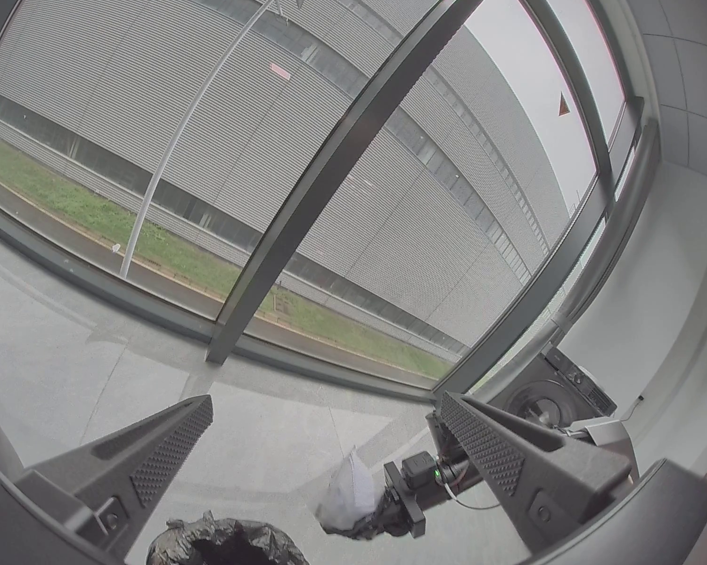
What's the depth of pixel (536,406) in this frame?
Answer:
1.232 m
How far is pixel (426,148) from me, looking through this camera?
Answer:
0.761 m
Depth to pixel (366,168), please.
Answer:
0.742 m
In three-dimensional space, how far apart are pixel (218,80) and pixel (371,460)?
Answer:
1.336 m
Please tell me the depth of pixel (218,80) as seen from the camera.
Answer:
0.479 m
